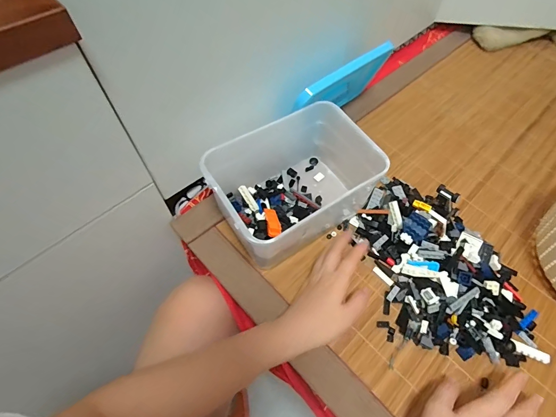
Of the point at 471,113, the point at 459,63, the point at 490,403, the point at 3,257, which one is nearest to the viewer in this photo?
the point at 490,403

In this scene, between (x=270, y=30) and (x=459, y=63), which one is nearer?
(x=270, y=30)

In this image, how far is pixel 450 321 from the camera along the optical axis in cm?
41.8

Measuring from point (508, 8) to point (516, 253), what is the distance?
0.724 meters

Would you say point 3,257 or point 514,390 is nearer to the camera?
point 514,390

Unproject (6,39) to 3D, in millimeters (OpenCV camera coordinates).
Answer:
(-204, -130, 271)

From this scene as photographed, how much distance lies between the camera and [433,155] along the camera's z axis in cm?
59.0

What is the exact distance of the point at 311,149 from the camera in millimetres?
565

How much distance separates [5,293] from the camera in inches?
16.35

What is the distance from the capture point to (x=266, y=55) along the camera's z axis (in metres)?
0.458

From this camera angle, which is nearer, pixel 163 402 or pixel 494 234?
pixel 163 402

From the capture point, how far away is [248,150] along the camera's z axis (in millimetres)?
485

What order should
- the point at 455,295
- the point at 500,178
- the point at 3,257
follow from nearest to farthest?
the point at 3,257, the point at 455,295, the point at 500,178

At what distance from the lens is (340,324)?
1.268ft

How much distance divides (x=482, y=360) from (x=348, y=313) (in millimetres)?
188

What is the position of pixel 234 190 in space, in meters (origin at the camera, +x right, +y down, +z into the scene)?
(-0.064, -0.029, 0.533)

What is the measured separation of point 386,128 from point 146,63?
443mm

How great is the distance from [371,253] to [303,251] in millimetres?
101

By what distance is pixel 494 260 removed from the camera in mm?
462

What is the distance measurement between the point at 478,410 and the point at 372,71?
523mm

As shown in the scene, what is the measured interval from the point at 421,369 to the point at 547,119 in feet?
1.944

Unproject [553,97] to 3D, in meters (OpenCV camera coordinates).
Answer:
(0.612, -0.246, 0.672)

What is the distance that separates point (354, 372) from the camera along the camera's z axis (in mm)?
409
